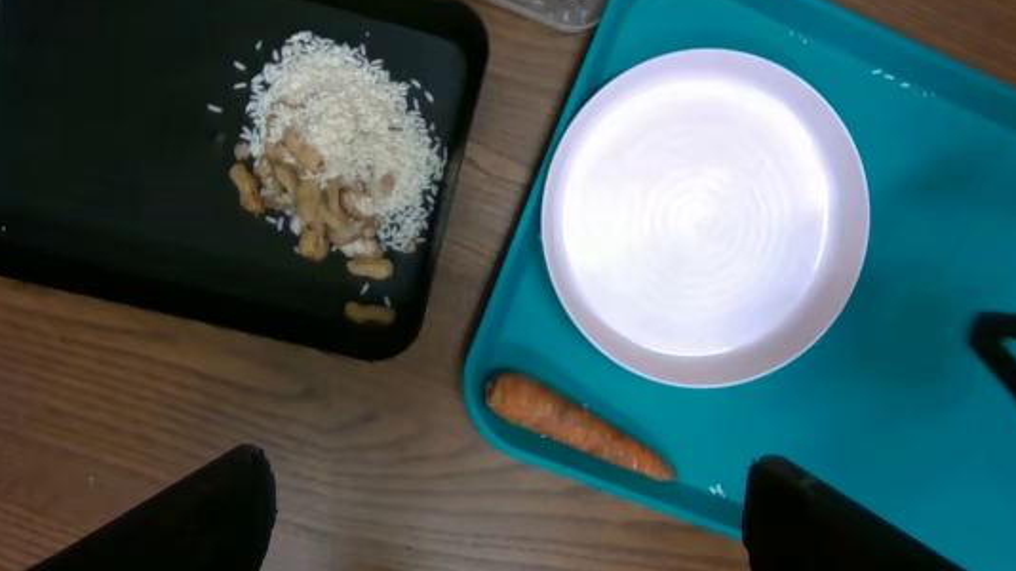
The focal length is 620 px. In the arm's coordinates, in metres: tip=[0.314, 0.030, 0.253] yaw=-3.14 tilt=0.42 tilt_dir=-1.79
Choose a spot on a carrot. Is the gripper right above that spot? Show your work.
Carrot: pixel (529, 404)
Spot straight below the gripper: (465, 298)
Gap right in the picture ≈ 0.034 m
Gap up in the picture ≈ -0.054 m
Picture right, in the arm's axes = (cos(yaw), sin(yaw)) = (cos(-3.14), sin(-3.14)) = (-1.000, -0.002)
Picture up, in the arm's axes = (-sin(yaw), cos(yaw)) = (0.002, -1.000)
Move = gap right × picture right + gap up × picture up = 0.034 × (-1.000, -0.002) + (-0.054) × (0.002, -1.000) = (-0.034, 0.054) m
Goal = tip + move = (0.314, 0.030) + (-0.034, 0.054) = (0.280, 0.084) m
Length of the move = √((-0.034)² + 0.054²) = 0.064 m
Lined up (within 0.02 m)? 0.064 ≥ 0.02, so no
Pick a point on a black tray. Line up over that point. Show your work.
Black tray: pixel (143, 0)
Spot straight below the gripper: (465, 298)
Gap right in the picture ≈ -0.175 m
Gap up in the picture ≈ 0.161 m
Picture right, in the arm's axes = (cos(yaw), sin(yaw)) = (cos(-3.14), sin(-3.14)) = (-1.000, -0.002)
Picture up, in the arm's axes = (-sin(yaw), cos(yaw)) = (0.002, -1.000)
Move = gap right × picture right + gap up × picture up = -0.175 × (-1.000, -0.002) + 0.161 × (0.002, -1.000) = (0.175, -0.161) m
Goal = tip + move = (0.314, 0.030) + (0.175, -0.161) = (0.489, -0.131) m
Length of the move = √(0.175² + (-0.161)²) = 0.238 m
Lined up already (within 0.02 m)? 0.238 ≥ 0.02, so no
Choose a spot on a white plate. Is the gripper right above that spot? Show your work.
White plate: pixel (706, 193)
Spot straight below the gripper: (465, 298)
Gap right in the picture ≈ 0.138 m
Gap up in the picture ≈ 0.062 m
Picture right, in the arm's axes = (cos(yaw), sin(yaw)) = (cos(-3.14), sin(-3.14)) = (-1.000, -0.002)
Picture up, in the arm's axes = (-sin(yaw), cos(yaw)) = (0.002, -1.000)
Move = gap right × picture right + gap up × picture up = 0.138 × (-1.000, -0.002) + 0.062 × (0.002, -1.000) = (-0.138, -0.062) m
Goal = tip + move = (0.314, 0.030) + (-0.138, -0.062) = (0.176, -0.032) m
Length of the move = √((-0.138)² + (-0.062)²) = 0.151 m
Lined up (within 0.02 m)? 0.151 ≥ 0.02, so no
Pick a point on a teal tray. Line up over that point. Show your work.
Teal tray: pixel (883, 412)
Spot straight below the gripper: (465, 298)
Gap right in the picture ≈ 0.258 m
Gap up in the picture ≈ -0.070 m
Picture right, in the arm's axes = (cos(yaw), sin(yaw)) = (cos(-3.14), sin(-3.14)) = (-1.000, -0.002)
Picture up, in the arm's axes = (-sin(yaw), cos(yaw)) = (0.002, -1.000)
Move = gap right × picture right + gap up × picture up = 0.258 × (-1.000, -0.002) + (-0.070) × (0.002, -1.000) = (-0.258, 0.069) m
Goal = tip + move = (0.314, 0.030) + (-0.258, 0.069) = (0.056, 0.099) m
Length of the move = √((-0.258)² + 0.069²) = 0.267 m
Lined up already (within 0.02 m)? 0.267 ≥ 0.02, so no
